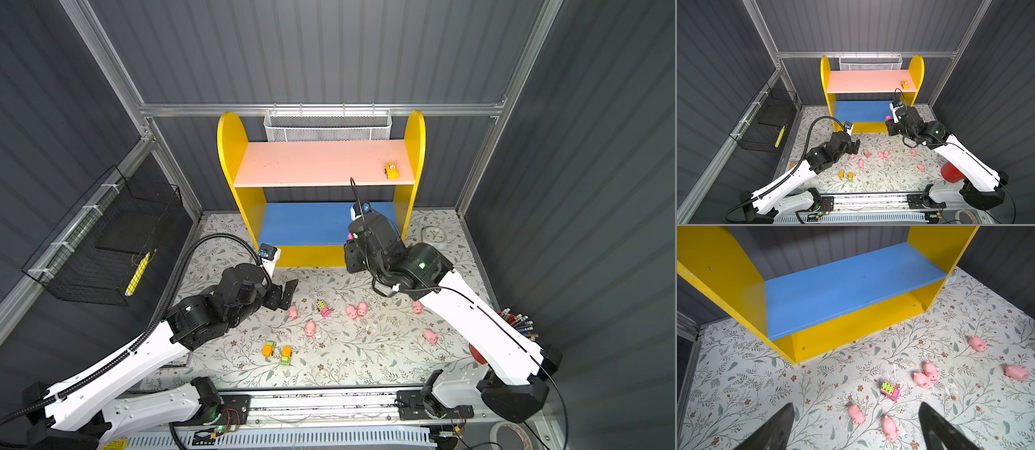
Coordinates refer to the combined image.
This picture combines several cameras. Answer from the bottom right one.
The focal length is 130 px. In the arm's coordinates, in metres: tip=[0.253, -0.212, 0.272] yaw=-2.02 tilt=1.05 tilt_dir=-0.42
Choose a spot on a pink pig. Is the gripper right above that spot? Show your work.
Pink pig: at (856, 414)
Going straight down, the gripper lands at: (860, 421)
Offset right in the image ≈ -0.008 m
Offset up in the image ≈ 0.012 m
Image right, in the arm's axes = (cos(yaw), sin(yaw)) = (cos(-2.02), sin(-2.02)) = (-0.434, -0.901)
Image up, in the arm's axes = (-sin(yaw), cos(yaw)) = (0.901, -0.434)
Move = offset right × image right + offset up × image up = -0.008 × (-0.434, -0.901) + 0.012 × (0.901, -0.434) = (0.014, 0.002) m
Goal = tip + move = (0.253, -0.212) + (0.014, 0.002) = (0.267, -0.210) m
Length of the move = √(0.014² + 0.002²) = 0.014 m
Lined up (within 0.02 m)? 0.014 < 0.02, so yes
